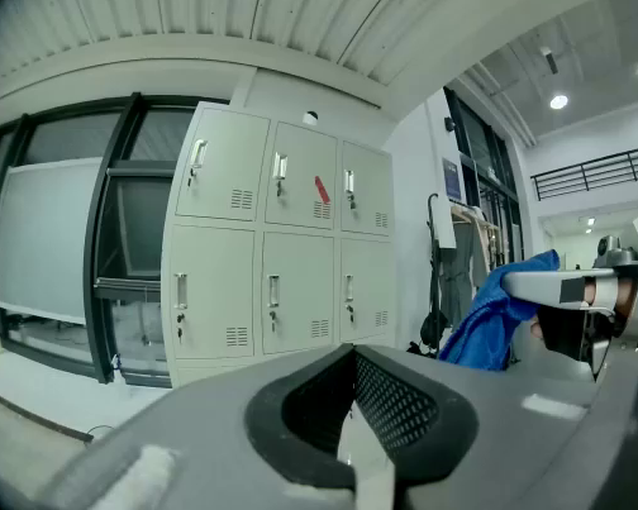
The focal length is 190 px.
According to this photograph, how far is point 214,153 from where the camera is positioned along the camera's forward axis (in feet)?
1.91

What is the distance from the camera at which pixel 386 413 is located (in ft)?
0.23

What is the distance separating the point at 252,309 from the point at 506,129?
259.99 inches

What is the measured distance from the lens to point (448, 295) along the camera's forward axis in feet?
4.28

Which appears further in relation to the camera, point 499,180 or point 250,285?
point 499,180

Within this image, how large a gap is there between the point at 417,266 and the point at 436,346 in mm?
635

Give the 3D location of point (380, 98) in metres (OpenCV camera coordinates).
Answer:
(0.504, -1.432, 1.376)

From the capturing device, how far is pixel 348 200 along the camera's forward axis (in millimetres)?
760

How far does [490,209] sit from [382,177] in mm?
3464

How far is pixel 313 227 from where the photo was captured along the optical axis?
27.49 inches

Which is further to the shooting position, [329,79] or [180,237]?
[329,79]

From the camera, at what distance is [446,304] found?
1.31 meters

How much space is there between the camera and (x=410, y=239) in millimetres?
1408

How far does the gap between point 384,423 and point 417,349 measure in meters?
1.65

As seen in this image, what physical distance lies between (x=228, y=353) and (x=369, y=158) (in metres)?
0.96

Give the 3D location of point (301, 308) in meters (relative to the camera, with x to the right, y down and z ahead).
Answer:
(-0.062, 0.186, 0.662)

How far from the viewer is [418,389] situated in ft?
0.19

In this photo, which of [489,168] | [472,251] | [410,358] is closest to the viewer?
[410,358]

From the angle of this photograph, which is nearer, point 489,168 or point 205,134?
point 205,134

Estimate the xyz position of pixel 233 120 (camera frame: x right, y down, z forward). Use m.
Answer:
(-0.328, -0.486, 0.605)

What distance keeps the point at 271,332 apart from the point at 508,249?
4.76 meters

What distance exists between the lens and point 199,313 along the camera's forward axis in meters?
0.54

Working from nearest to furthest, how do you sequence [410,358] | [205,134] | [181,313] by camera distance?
[410,358] < [181,313] < [205,134]
